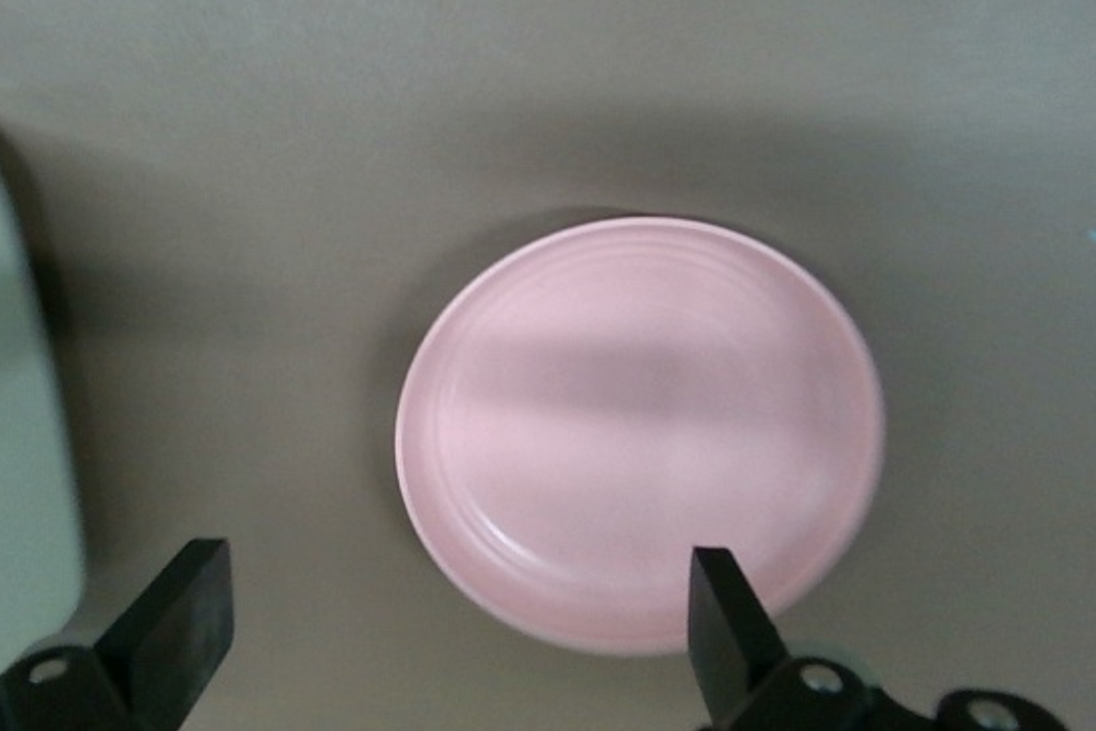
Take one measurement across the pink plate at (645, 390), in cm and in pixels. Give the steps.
Real size ≈ 20.6 cm
Opposite edges: (414, 521), (865, 344)
Size in the image = √((865 - 414)² + (521 - 344)²) = 484 px
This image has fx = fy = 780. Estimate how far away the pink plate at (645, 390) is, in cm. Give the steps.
Distance from the camera = focal length · real size / size in the image = 780 · 20.6 / 484 = 33.2 cm
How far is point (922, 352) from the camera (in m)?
0.331
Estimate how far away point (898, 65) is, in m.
0.298
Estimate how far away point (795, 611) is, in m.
0.369
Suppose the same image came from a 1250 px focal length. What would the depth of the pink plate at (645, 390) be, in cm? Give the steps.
Distance from the camera = focal length · real size / size in the image = 1250 · 20.6 / 484 = 53.2 cm
